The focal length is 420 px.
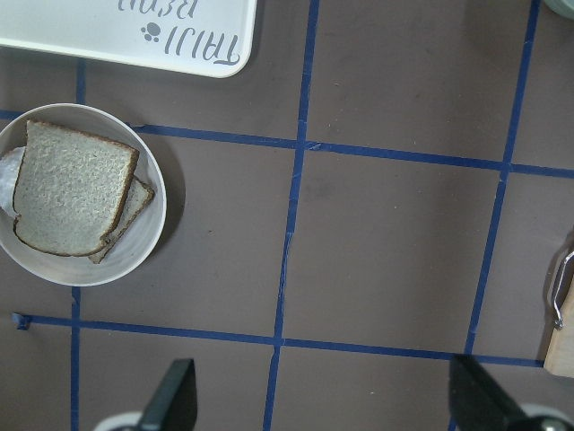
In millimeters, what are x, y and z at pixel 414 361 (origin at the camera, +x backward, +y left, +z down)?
(-521, -157, 182)

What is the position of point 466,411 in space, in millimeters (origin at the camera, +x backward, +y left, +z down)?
(-131, -56, 62)

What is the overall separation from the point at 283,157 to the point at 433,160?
170 millimetres

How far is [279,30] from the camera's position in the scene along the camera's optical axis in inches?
17.55

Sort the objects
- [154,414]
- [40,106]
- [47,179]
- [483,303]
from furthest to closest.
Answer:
[483,303]
[40,106]
[47,179]
[154,414]

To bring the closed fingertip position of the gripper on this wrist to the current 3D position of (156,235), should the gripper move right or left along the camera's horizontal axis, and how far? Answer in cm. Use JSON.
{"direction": "left", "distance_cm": 15.7}

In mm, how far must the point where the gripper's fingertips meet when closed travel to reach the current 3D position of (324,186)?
332

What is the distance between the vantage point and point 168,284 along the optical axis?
496mm

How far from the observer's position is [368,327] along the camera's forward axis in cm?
51.1

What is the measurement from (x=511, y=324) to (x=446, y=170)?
0.698 ft

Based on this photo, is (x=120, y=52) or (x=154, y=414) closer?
(x=154, y=414)

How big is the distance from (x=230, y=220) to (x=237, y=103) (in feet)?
0.431

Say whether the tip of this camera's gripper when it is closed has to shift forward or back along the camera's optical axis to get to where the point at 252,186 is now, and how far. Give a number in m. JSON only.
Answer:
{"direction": "forward", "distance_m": 0.316}

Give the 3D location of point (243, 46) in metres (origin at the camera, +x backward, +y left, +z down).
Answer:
(-0.445, 0.048, -0.180)

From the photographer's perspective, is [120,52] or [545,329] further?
[545,329]

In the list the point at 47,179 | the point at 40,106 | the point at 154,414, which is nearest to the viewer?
the point at 154,414

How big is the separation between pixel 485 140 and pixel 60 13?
1.582 ft

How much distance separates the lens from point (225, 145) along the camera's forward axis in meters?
0.468

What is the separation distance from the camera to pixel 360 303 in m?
0.505

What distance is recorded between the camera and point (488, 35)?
1.479 ft

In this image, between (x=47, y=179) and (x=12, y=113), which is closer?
(x=47, y=179)

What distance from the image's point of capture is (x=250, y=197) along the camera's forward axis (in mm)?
479

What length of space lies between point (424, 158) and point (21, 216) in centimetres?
43.8

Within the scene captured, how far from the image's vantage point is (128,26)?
441 mm

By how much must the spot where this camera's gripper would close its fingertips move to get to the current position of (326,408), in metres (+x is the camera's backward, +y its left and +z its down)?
(-0.370, -0.035, 0.187)

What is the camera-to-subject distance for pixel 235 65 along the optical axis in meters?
0.448

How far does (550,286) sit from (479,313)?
0.091 metres
